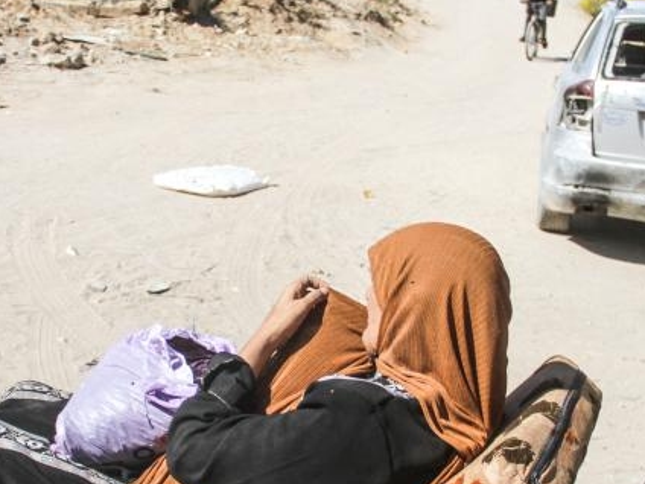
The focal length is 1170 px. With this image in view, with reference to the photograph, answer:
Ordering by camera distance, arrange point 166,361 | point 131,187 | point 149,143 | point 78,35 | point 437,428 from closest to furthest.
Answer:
point 437,428 → point 166,361 → point 131,187 → point 149,143 → point 78,35

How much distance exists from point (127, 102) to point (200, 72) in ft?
8.16

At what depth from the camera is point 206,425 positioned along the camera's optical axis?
7.96 feet

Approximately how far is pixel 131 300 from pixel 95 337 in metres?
0.54

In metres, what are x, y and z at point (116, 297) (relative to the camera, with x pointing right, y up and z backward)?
(-1.12, -0.30, -6.29)

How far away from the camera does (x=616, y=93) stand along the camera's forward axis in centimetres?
800

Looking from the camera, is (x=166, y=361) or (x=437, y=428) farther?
(x=166, y=361)

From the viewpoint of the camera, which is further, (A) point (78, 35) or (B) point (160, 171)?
(A) point (78, 35)

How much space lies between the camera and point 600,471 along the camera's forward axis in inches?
193

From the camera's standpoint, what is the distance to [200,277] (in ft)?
22.1

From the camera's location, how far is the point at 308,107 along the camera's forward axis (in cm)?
1327

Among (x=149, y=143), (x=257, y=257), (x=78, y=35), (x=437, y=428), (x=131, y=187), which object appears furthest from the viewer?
(x=78, y=35)

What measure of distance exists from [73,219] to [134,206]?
57cm

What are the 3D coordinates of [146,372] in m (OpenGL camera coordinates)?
(-0.44, -0.32, -2.87)

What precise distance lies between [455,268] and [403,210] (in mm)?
6433

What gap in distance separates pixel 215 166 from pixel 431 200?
5.68 feet

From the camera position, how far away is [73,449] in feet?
9.67

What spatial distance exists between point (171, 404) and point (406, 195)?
6612 mm

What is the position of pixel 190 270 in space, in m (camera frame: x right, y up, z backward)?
(-0.78, -0.17, -6.85)

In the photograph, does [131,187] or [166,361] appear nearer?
[166,361]

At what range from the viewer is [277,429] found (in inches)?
92.4

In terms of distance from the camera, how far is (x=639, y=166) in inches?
312

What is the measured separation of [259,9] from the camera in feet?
59.0
